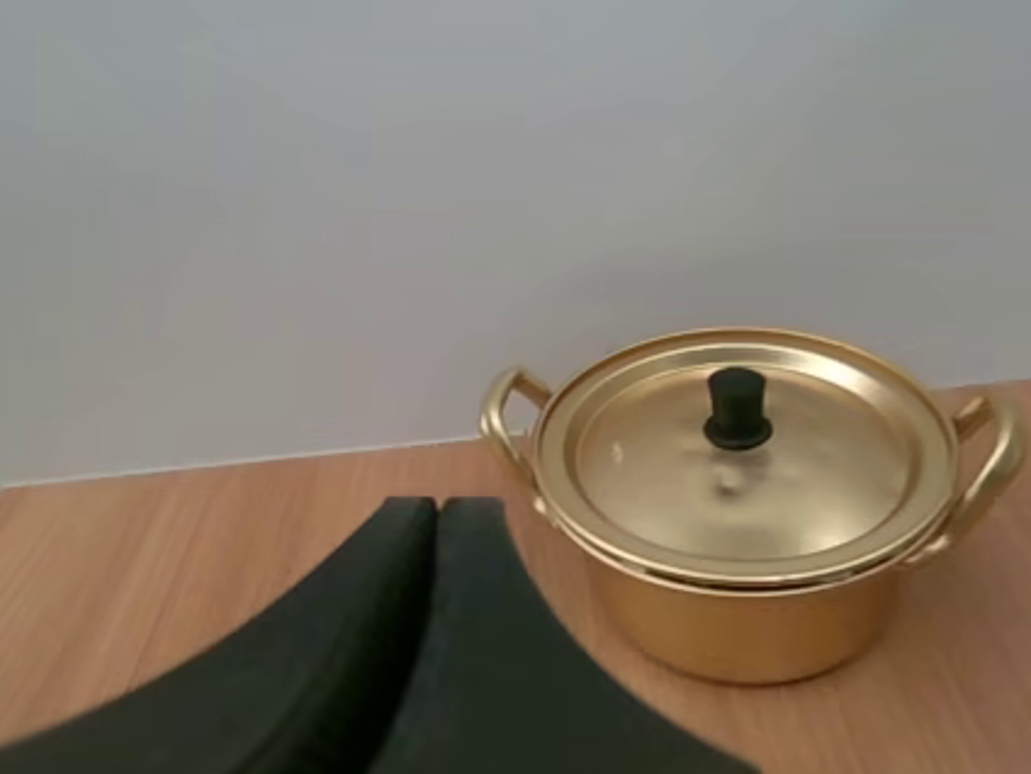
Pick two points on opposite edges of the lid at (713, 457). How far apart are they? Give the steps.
Physical span ≈ 15.0 cm
Edge pixels: (536, 457), (954, 457)
Span in the image = 954 - 536 = 418 px
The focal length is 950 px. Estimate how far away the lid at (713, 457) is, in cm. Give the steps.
Depth = focal length * physical span / span in the image = 950 * 15.0 / 418 = 34.1 cm
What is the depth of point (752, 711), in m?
0.334
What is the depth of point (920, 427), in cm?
34.6
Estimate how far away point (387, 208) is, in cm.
47.0
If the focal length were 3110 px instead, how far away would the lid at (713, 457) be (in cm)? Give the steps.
Depth = focal length * physical span / span in the image = 3110 * 15.0 / 418 = 111.6 cm
